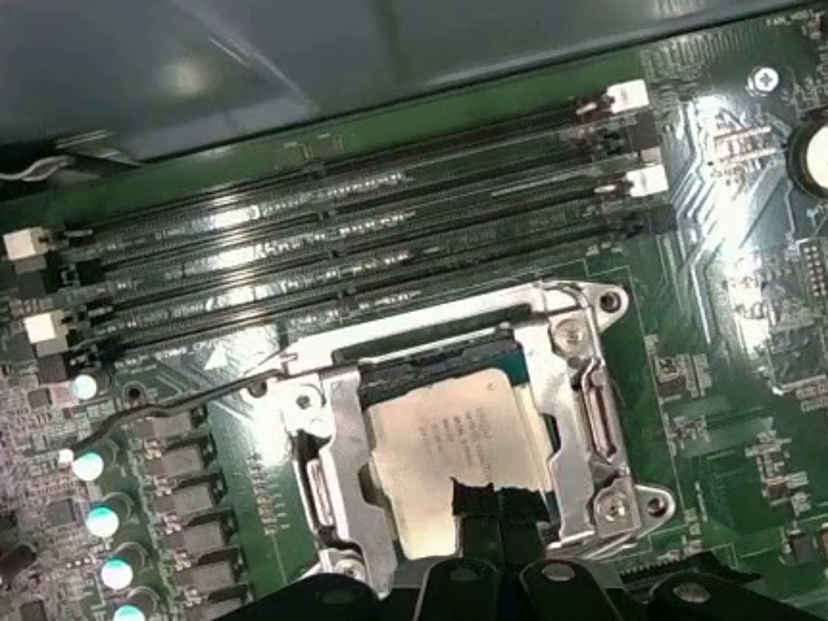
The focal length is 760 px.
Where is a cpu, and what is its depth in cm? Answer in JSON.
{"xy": [437, 431], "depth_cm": 19.2}
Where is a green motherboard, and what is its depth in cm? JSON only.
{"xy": [761, 337], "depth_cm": 20.1}
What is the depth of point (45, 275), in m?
0.18
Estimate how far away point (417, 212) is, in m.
0.20
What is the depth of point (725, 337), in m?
0.20
